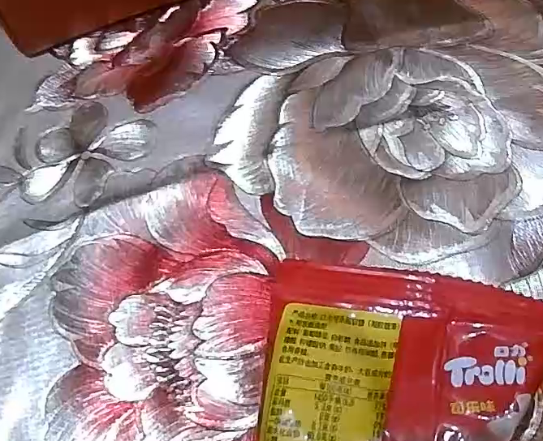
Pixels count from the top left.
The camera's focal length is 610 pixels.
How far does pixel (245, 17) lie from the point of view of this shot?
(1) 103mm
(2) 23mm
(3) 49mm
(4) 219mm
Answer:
(4)
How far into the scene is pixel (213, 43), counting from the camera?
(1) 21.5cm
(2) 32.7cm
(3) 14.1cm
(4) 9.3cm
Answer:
(1)
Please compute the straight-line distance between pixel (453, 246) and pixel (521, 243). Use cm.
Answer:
2.0cm.
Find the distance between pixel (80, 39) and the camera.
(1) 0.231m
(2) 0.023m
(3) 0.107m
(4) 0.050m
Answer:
(1)
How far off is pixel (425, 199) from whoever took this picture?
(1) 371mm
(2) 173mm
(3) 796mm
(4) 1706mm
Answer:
(2)
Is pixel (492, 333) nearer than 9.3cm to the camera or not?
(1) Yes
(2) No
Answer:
(2)
